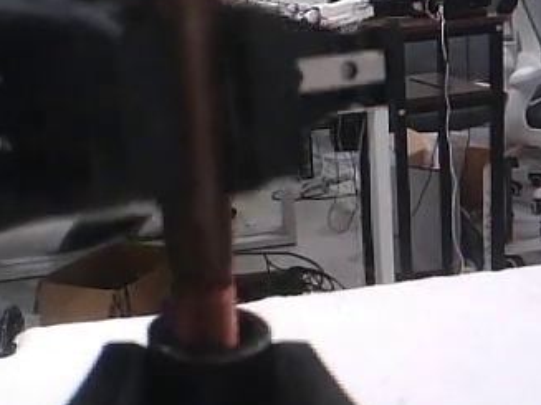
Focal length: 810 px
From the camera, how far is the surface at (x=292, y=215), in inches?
130.9 in
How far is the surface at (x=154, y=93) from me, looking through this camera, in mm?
92 mm
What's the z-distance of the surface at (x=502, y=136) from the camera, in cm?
233.9 cm
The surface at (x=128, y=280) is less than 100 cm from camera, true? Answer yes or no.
no
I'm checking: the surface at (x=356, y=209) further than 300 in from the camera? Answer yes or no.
no
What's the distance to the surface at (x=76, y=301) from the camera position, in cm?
213.6 cm
